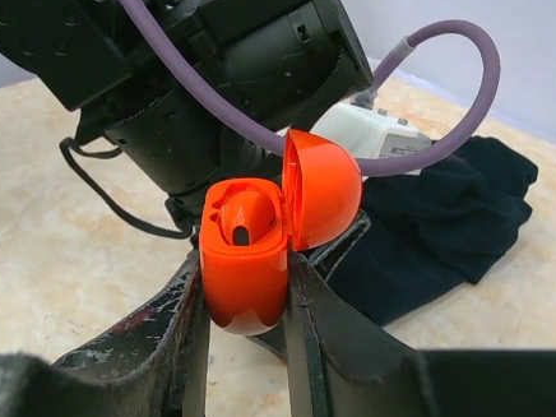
Prompt: what is distance of the spot at pixel (495, 321) to the camera
Report lengths in centimetres. Answer in a sentence.
Response: Along the camera's viewing axis, the spot at pixel (495, 321) is 39.3 cm out.

Prompt: I'd like the distance from the camera to the spot at pixel (536, 59). Report lengths in centimetres. Answer in a sentence.
Response: From the lens, the spot at pixel (536, 59) is about 61.1 cm away.

Prompt: Compare the spot at pixel (176, 286) with the spot at pixel (27, 148): which one is closer to the camera? Answer in a sentence.
Response: Of the spot at pixel (176, 286) and the spot at pixel (27, 148), the lower depth value goes to the spot at pixel (176, 286).

Prompt: Depth of the spot at pixel (190, 313) from the viewer, in centimetres? Answer in a sentence.
Response: Measured from the camera, the spot at pixel (190, 313) is 10.3 cm away.

Prompt: Please report the distance between the lens and the spot at pixel (0, 189). Report lengths in centimetres. Answer in a sentence.
Response: From the viewpoint of this photo, the spot at pixel (0, 189) is 49.4 cm away.

Prompt: Guess how far the spot at pixel (225, 276) is from the lens. Report lengths in centimetres. Answer in a sentence.
Response: The spot at pixel (225, 276) is at a depth of 10.8 cm.

